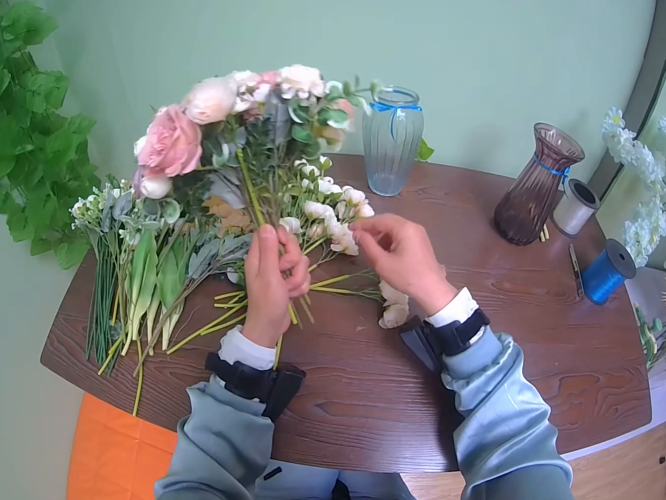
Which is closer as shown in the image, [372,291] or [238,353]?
[238,353]

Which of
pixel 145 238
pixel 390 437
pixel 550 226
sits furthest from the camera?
pixel 550 226

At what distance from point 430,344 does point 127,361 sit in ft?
1.421

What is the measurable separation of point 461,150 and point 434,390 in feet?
1.711

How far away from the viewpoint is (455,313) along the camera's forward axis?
289mm

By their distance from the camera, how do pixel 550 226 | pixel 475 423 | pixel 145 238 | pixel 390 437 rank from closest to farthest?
pixel 475 423 < pixel 390 437 < pixel 145 238 < pixel 550 226

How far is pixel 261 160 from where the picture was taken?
11.18 inches

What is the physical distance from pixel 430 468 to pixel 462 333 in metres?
0.192

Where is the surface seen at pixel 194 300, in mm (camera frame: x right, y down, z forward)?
(-211, 75, 423)

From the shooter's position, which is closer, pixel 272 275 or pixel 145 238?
pixel 272 275

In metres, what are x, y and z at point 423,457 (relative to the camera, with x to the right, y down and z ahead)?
(0.114, 0.257, 0.299)

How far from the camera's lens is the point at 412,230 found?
312 mm

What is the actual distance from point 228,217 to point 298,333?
0.629 feet

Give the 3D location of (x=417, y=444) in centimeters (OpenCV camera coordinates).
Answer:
(10.6, 23.9, 30.7)

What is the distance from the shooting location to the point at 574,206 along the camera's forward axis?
0.485m

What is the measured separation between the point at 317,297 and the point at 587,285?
51.5cm

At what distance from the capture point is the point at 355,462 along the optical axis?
0.296 meters

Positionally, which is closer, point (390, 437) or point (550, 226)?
point (390, 437)

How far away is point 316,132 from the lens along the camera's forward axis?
27.5 cm

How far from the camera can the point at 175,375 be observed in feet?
1.162

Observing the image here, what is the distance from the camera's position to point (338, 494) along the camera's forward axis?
410 millimetres

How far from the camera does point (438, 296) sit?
0.971 feet

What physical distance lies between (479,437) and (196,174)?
15.54 inches
